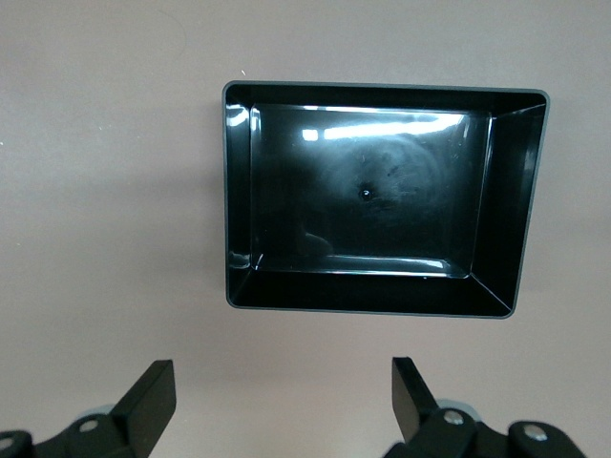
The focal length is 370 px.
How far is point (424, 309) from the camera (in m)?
0.42
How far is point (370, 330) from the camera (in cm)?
52.8
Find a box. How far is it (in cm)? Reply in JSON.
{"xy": [506, 190], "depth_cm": 42.9}
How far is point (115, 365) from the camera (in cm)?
55.4
